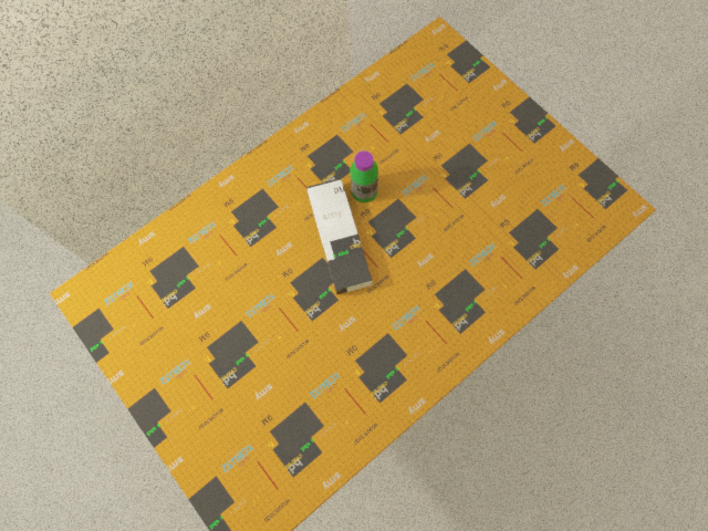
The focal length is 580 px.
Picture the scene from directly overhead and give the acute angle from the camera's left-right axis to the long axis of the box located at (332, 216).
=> Roughly 74 degrees
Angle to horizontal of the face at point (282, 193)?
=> Roughly 0 degrees
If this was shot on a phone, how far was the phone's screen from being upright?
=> Roughly 71 degrees
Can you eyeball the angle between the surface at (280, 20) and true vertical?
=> Roughly 0 degrees
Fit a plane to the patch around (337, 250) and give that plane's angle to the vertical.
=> Roughly 90 degrees
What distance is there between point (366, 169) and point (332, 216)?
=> Roughly 107 millimeters
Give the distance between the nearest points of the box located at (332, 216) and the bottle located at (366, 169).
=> Roughly 13 millimeters
